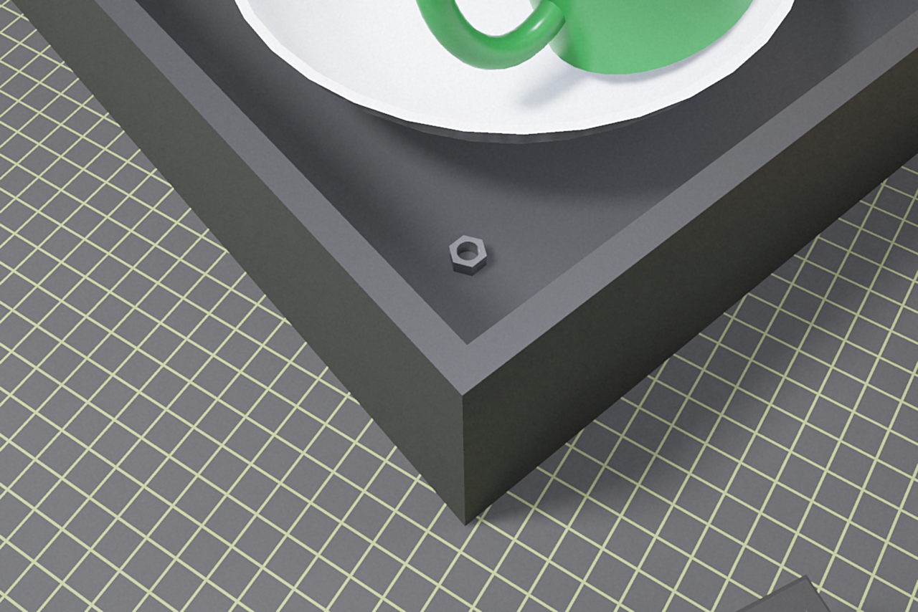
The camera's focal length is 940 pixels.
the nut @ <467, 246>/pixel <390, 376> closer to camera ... pixel <390, 376>
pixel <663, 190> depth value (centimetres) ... 28
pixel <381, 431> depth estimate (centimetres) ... 25
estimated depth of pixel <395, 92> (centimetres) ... 29
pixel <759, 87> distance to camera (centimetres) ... 30
